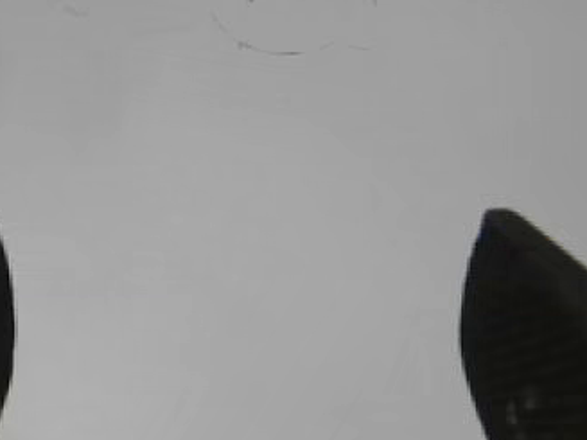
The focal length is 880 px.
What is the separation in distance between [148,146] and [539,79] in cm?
18.8

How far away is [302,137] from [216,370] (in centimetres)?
11.5

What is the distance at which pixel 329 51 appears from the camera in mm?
428

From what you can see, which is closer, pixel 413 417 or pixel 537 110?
pixel 413 417

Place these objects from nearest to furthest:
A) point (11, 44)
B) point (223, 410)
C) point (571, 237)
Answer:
point (223, 410) < point (571, 237) < point (11, 44)

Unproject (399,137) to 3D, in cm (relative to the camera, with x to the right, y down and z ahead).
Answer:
(4.8, -3.8, 40.2)

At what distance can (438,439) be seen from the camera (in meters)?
0.333

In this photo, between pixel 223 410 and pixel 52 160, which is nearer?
pixel 223 410

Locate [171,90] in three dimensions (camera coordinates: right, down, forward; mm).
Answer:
(-58, -61, 414)

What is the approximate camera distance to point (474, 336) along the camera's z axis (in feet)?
0.400

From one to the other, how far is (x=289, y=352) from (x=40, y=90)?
175 mm

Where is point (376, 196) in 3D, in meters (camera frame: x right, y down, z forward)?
(0.036, -0.010, 0.385)

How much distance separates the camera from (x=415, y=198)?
385 millimetres

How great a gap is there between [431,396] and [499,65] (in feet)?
0.555

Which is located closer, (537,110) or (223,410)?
(223,410)

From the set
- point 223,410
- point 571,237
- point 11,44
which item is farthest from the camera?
point 11,44

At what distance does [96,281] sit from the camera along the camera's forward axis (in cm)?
36.2

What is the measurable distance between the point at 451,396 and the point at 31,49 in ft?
0.832

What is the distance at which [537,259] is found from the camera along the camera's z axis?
10.7 centimetres

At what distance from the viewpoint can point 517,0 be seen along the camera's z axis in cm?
44.9

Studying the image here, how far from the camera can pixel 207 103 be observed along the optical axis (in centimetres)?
41.0

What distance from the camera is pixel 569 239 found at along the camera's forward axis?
1.235 ft

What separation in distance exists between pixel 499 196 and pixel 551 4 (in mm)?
124
